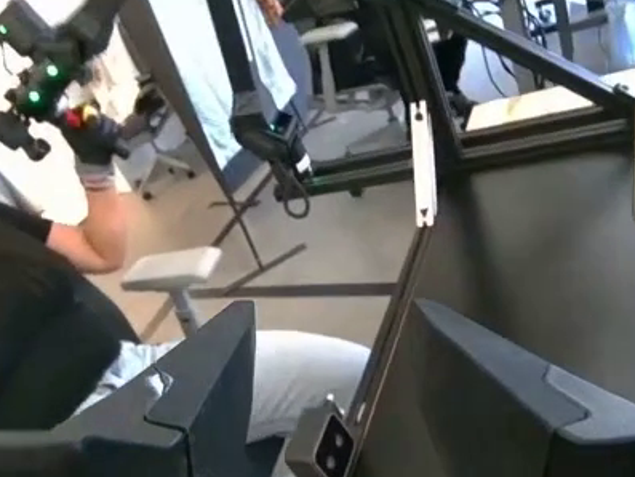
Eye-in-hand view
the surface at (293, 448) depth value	14.7 in
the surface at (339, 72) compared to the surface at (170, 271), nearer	the surface at (170, 271)
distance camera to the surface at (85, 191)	33.8 in
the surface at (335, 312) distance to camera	74.8 in
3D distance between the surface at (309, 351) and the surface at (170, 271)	15.0 in
